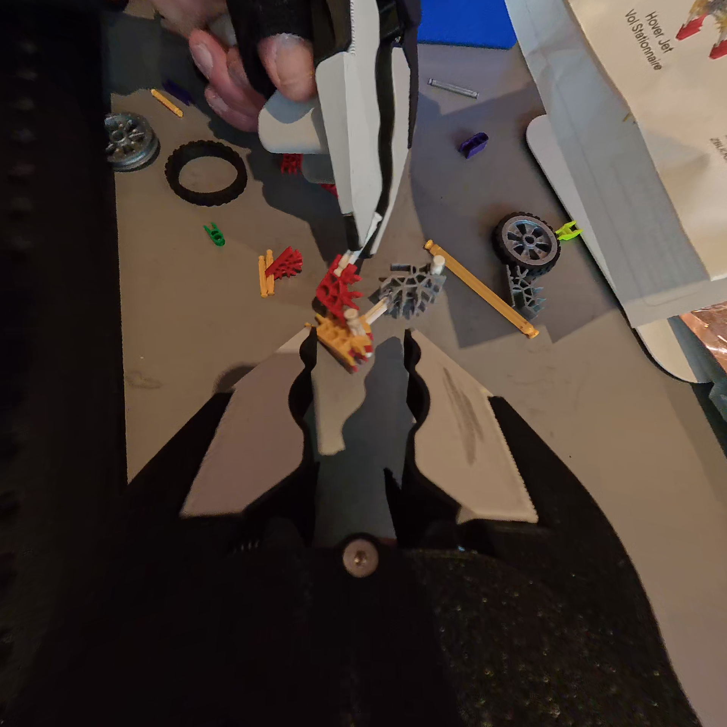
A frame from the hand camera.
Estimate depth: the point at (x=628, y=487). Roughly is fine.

approx. 6 in

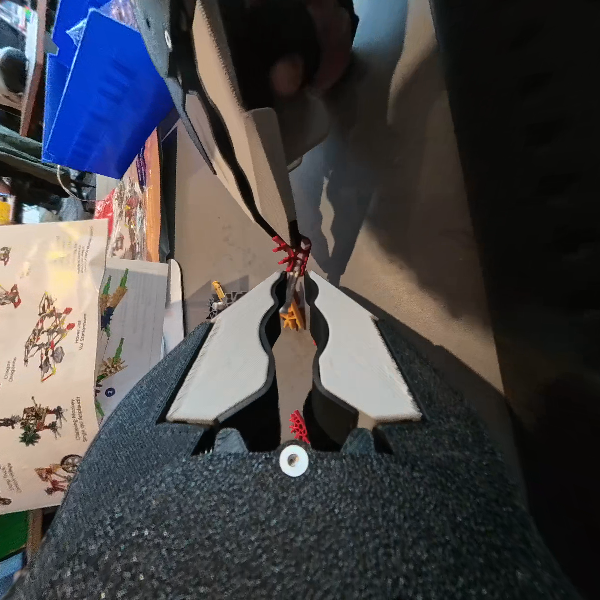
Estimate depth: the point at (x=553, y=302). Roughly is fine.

approx. 4 in

